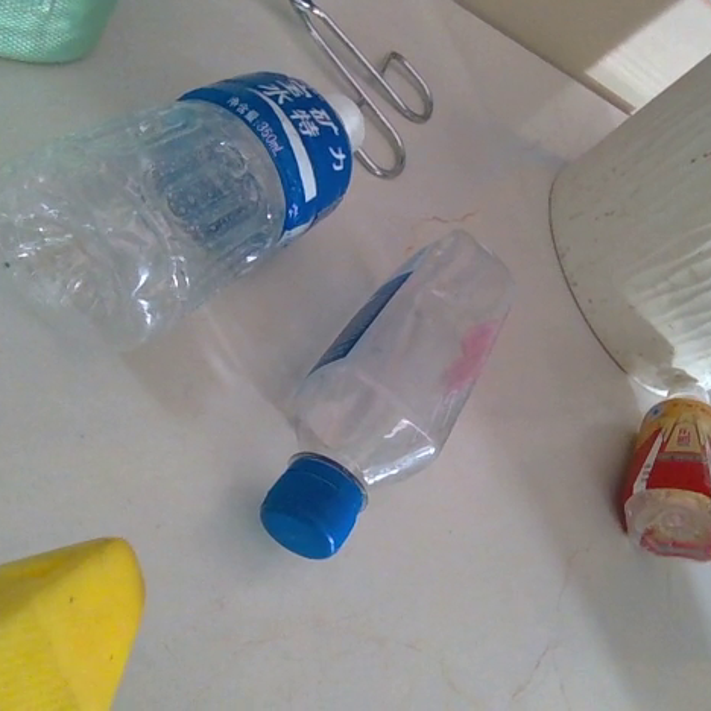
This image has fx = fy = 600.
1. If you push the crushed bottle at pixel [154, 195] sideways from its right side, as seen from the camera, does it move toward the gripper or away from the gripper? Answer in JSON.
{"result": "away from the gripper"}
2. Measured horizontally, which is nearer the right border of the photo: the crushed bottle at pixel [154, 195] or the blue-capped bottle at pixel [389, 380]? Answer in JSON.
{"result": "the blue-capped bottle"}
